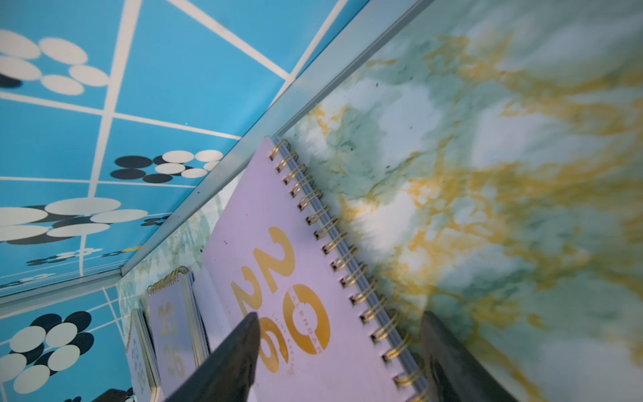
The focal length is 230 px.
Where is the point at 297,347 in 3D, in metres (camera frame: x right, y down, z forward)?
(-0.022, 0.085, 0.135)

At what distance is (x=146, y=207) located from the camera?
298 millimetres

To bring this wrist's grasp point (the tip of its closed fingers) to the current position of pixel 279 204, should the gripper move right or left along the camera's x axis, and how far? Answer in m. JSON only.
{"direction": "left", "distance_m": 0.033}

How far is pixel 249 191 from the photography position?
15.3 centimetres

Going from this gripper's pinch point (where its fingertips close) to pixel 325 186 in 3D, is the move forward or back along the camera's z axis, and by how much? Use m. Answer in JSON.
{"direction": "forward", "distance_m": 0.026}

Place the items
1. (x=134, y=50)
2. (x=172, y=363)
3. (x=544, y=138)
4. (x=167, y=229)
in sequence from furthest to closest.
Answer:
(x=167, y=229)
(x=172, y=363)
(x=134, y=50)
(x=544, y=138)

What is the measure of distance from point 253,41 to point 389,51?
0.275 feet

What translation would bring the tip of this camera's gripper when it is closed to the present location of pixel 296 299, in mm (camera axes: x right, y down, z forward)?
(-22, 6, 36)

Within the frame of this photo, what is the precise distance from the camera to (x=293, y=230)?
12.7 centimetres

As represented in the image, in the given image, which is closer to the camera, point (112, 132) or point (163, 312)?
point (112, 132)

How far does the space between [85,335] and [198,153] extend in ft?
2.201

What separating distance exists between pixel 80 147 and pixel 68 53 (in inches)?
3.52

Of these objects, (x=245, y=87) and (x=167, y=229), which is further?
(x=167, y=229)

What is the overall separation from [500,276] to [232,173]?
0.190 meters

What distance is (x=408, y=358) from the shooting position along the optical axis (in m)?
0.096

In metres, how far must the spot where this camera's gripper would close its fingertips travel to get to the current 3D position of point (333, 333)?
0.026

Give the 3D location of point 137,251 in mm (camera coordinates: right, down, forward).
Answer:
(-428, 110, 486)

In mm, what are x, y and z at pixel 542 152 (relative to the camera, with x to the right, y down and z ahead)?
(64, -13, 70)

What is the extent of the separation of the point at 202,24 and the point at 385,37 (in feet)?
0.309

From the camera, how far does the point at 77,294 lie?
55.3 centimetres

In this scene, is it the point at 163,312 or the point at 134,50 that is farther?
the point at 163,312

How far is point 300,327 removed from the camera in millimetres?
131

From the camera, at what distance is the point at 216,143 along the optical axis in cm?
21.1

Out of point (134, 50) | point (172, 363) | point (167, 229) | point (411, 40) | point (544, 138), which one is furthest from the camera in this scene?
point (167, 229)

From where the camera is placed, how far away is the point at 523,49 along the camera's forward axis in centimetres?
7.1

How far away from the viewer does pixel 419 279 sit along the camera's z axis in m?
0.095

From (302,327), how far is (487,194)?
0.114 metres
